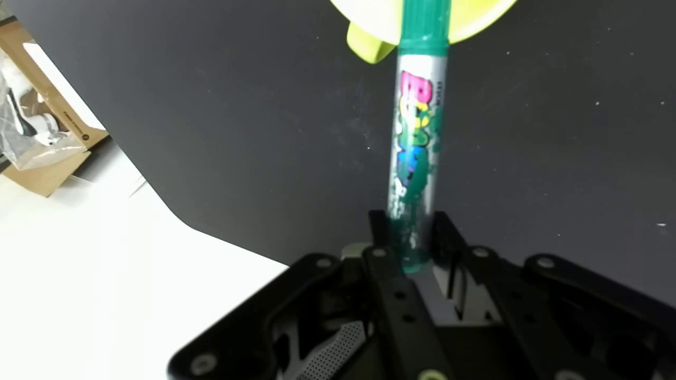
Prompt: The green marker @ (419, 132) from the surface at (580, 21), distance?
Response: 12.8 cm

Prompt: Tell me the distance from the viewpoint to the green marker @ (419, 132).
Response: 14.3 cm

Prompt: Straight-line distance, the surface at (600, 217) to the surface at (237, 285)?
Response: 121.5 cm

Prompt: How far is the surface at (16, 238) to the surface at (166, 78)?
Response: 201.5 cm

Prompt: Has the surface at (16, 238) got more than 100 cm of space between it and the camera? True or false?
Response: True

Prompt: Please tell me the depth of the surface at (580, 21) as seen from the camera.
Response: 19.9 cm

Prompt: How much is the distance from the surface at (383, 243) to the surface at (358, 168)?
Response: 24.2 cm

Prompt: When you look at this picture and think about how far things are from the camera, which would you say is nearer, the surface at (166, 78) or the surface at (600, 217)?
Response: The surface at (600, 217)

